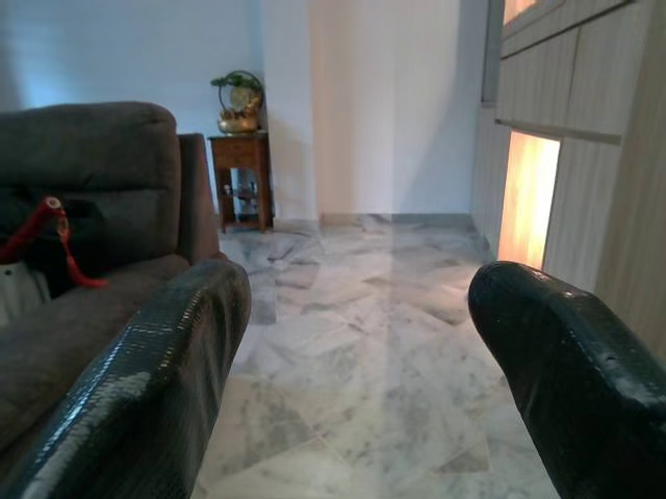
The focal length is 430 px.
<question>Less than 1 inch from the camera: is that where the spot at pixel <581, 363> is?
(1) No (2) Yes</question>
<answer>(1)</answer>
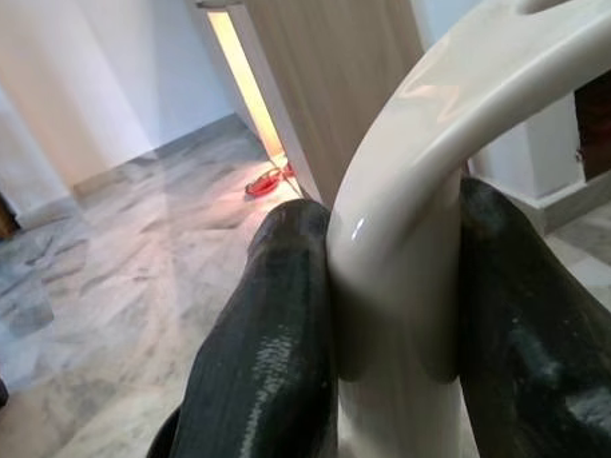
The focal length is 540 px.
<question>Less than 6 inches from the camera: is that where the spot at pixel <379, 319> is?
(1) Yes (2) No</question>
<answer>(1)</answer>
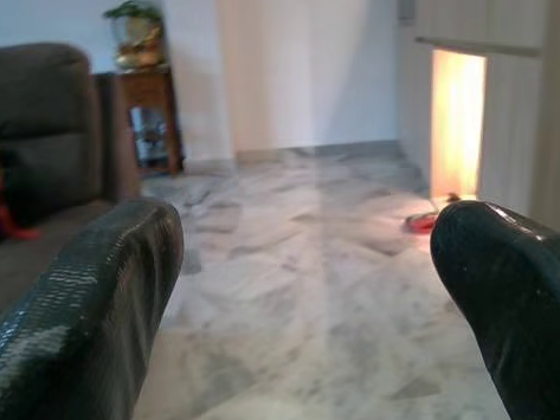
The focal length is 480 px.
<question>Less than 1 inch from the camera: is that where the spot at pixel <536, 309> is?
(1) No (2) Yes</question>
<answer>(1)</answer>
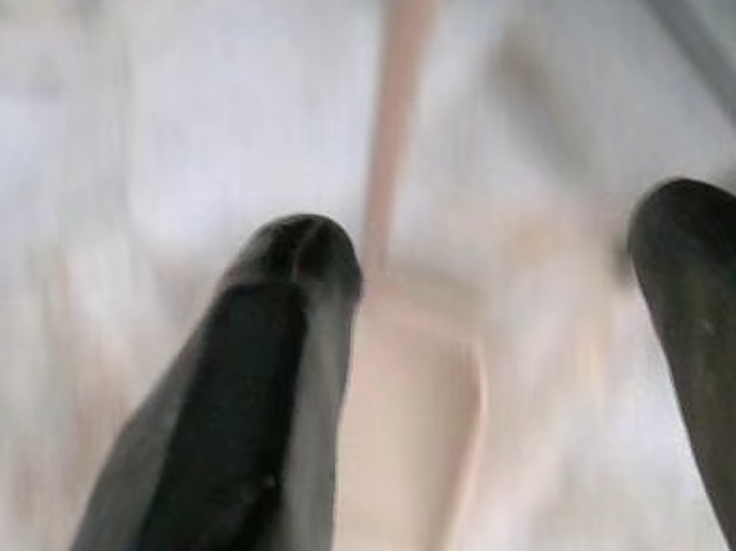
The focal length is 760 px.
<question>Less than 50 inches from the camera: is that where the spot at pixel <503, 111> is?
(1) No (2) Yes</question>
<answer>(2)</answer>
